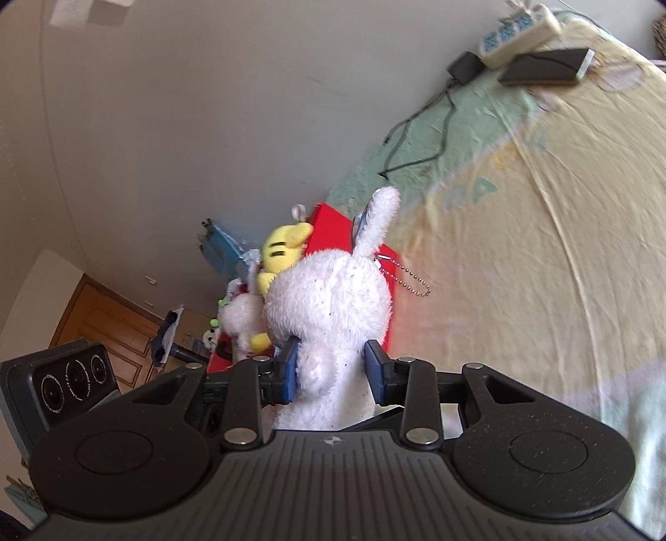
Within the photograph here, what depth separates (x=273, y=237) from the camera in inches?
13.34

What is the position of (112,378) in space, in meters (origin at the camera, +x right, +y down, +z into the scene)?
(-0.144, 0.071, 0.155)

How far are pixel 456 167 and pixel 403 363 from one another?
1.188 feet

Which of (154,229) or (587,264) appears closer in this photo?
(587,264)

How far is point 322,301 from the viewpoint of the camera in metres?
0.138

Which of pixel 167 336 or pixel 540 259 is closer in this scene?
pixel 540 259

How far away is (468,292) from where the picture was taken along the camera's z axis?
0.890 feet

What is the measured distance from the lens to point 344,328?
0.444 feet

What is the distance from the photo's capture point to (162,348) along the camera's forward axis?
1317 mm

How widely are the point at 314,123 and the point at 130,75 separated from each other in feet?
1.969

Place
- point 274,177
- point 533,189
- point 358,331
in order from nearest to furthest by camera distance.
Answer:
point 358,331, point 533,189, point 274,177

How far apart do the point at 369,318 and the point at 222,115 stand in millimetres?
819

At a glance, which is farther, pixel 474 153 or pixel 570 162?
pixel 474 153

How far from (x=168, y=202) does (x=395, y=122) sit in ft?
3.169

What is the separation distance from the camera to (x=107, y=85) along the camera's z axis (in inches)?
26.40

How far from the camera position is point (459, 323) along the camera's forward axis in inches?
10.33

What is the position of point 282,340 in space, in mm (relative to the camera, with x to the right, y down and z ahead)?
(-24, 33, 142)

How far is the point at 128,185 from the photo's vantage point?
3.652 ft

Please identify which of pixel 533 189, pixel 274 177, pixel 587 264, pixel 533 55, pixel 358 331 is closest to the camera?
pixel 358 331

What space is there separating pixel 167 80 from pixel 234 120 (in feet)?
0.801

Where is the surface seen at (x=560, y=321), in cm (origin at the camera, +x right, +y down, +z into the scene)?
(16.0, 3.7, 17.5)

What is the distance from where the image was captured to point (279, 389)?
0.098 meters

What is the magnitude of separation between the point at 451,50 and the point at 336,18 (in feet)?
0.776
